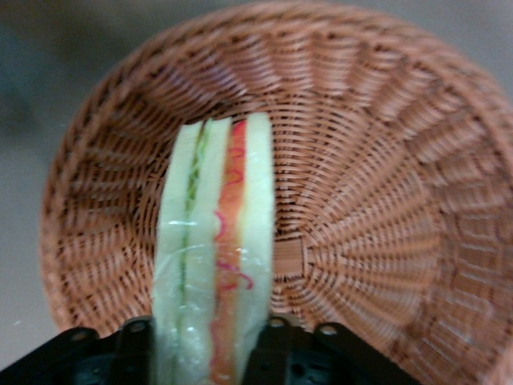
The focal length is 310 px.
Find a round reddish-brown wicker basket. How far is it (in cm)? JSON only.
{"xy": [377, 200], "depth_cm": 20.4}
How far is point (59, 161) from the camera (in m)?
0.173
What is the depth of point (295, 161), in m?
0.203
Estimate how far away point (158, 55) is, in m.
0.159
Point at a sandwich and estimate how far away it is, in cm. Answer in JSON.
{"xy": [214, 257], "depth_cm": 13.2}
